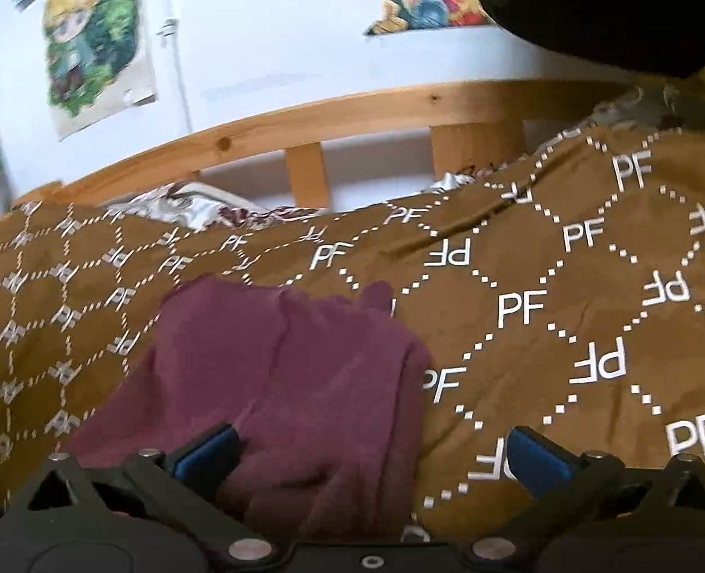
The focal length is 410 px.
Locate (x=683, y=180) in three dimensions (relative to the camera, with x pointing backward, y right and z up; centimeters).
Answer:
(-22.6, 23.8, 8.6)

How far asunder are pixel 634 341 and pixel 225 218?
1.581ft

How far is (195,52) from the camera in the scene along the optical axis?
1.779ft

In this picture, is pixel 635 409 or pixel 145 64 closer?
pixel 635 409

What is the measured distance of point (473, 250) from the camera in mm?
300

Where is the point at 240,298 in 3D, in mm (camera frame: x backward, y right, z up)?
(-282, -78, -7)

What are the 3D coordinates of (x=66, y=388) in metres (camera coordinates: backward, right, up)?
(-0.316, -0.271, -0.087)

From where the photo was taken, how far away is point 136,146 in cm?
61.4

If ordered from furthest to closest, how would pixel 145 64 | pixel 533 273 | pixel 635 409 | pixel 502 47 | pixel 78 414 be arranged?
pixel 145 64 → pixel 502 47 → pixel 78 414 → pixel 533 273 → pixel 635 409

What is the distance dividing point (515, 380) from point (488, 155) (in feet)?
1.176

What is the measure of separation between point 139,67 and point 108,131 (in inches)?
5.01

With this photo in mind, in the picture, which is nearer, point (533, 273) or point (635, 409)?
point (635, 409)

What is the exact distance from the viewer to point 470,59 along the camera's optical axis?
1.618 feet

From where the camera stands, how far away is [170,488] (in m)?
0.068

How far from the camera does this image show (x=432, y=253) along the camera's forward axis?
0.310 metres

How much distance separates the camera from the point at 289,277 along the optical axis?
332mm

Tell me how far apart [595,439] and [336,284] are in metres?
0.207

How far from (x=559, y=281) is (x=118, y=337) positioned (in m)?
0.392

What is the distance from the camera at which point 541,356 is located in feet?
0.710

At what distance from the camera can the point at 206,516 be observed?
0.060 meters

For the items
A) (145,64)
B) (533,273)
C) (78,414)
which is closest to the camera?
(533,273)

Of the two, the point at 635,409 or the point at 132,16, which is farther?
the point at 132,16

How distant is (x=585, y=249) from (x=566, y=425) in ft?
0.430
